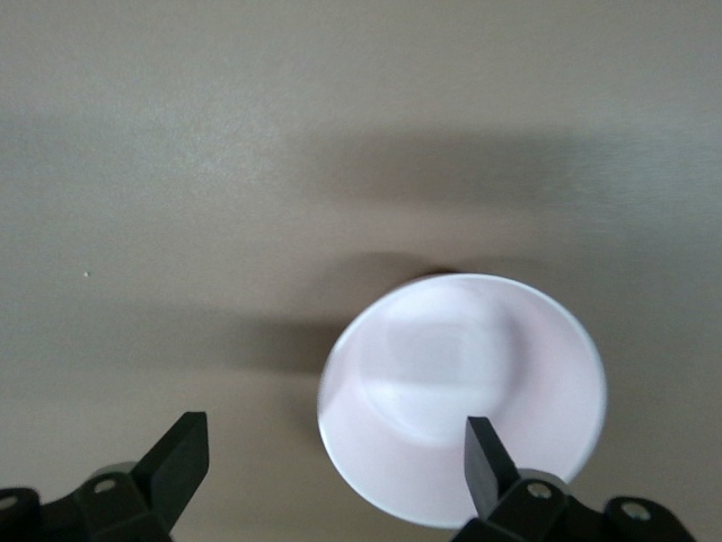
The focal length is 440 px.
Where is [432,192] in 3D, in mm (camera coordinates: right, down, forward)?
(31, -38, 197)

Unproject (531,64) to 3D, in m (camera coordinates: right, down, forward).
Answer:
(0.071, -0.089, 0.183)

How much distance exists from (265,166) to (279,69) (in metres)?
0.041

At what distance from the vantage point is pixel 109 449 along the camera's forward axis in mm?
233

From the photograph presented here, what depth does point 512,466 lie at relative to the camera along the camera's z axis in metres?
0.117

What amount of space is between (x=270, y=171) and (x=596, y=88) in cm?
14.6

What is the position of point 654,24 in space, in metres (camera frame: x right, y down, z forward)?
(0.120, -0.104, 0.179)

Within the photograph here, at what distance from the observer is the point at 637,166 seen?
0.635ft

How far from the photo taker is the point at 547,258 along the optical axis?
205mm

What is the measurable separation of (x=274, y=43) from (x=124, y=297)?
13.7 centimetres

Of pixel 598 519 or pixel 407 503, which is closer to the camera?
pixel 598 519

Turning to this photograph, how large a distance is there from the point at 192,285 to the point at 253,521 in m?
0.139

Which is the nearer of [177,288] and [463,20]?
[463,20]

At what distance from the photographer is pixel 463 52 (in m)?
0.182

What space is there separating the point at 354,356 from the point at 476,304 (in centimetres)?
6.2

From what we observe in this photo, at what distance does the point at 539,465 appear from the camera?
0.668 feet

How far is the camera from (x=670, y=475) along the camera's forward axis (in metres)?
0.235

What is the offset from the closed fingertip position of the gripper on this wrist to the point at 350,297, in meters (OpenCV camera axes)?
(0.003, -0.052, 0.046)

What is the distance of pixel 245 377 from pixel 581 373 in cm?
16.0

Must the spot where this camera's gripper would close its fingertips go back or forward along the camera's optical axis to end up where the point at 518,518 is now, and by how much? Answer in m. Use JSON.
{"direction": "back", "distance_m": 0.071}

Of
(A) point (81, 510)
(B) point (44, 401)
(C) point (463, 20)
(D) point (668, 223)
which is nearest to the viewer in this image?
(A) point (81, 510)

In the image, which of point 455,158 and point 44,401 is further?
point 44,401

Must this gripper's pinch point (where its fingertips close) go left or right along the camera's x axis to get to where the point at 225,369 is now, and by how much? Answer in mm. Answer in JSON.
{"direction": "left", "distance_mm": 60}

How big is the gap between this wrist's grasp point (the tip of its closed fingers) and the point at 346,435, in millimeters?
37

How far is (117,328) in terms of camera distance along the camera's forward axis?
0.215 metres

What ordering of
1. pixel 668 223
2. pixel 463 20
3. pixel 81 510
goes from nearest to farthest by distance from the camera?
pixel 81 510 < pixel 463 20 < pixel 668 223

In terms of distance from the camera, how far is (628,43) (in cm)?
18.1
